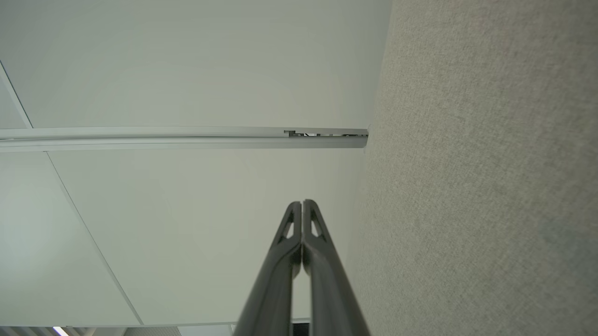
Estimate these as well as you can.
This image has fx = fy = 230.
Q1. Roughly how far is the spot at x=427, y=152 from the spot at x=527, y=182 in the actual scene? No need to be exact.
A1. 0.10 metres

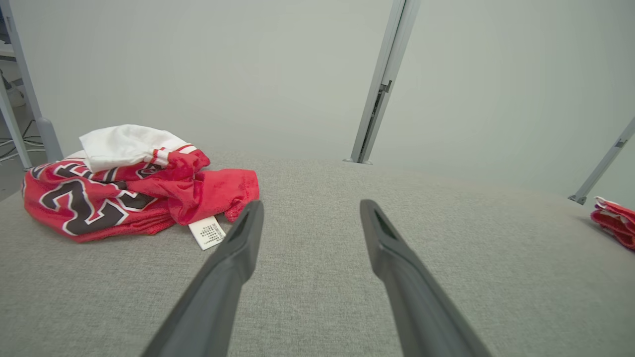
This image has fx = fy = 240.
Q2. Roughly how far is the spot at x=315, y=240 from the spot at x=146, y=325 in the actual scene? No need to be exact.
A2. 0.16 metres

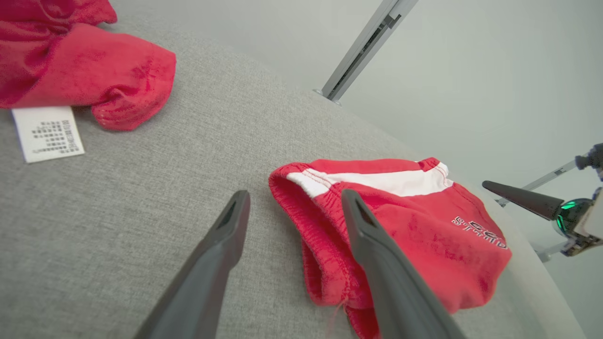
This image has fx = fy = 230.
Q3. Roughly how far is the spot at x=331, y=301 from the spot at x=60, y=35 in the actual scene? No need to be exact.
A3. 0.22 metres

